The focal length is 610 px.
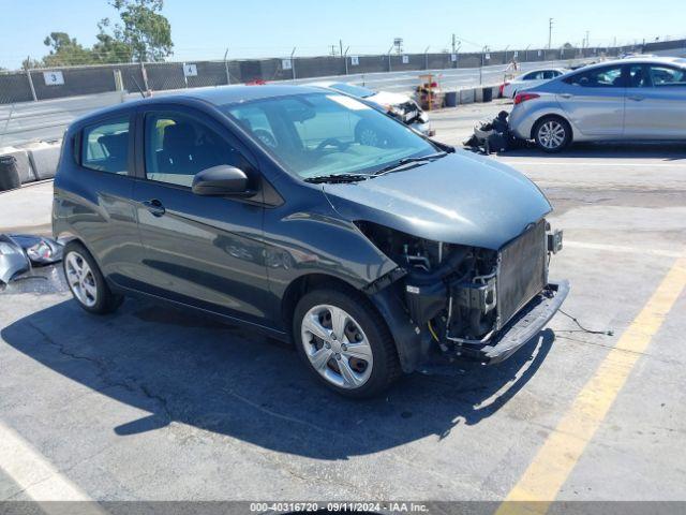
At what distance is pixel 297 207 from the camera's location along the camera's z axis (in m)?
3.68

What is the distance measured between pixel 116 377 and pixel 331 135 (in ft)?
7.65

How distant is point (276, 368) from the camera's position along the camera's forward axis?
425cm

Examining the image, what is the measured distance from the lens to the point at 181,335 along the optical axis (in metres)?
4.96

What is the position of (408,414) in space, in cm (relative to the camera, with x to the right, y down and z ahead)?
(38, 91, 354)

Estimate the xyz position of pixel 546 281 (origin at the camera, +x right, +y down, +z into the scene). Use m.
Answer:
(1.39, 0.17, 4.18)

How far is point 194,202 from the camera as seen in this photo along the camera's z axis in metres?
4.18

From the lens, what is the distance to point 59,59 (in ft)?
123

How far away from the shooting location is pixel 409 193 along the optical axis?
3.64m

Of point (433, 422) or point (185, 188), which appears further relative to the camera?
point (185, 188)

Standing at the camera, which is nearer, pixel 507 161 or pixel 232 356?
pixel 232 356

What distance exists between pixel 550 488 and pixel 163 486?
6.30 ft

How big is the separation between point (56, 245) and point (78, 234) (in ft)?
7.98

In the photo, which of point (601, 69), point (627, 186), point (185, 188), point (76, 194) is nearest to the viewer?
point (185, 188)

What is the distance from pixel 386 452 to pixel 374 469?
0.15m

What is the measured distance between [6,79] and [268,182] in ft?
67.4

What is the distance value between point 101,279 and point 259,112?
2.18m

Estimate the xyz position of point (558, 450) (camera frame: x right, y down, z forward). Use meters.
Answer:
(1.11, 0.99, 3.12)

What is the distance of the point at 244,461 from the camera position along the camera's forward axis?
3273 millimetres

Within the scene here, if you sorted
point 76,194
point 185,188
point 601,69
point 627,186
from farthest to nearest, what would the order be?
point 601,69 > point 627,186 > point 76,194 > point 185,188

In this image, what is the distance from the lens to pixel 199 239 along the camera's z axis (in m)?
4.18

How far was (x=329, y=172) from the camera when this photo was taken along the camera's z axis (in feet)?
13.1

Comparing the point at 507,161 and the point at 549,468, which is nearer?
the point at 549,468
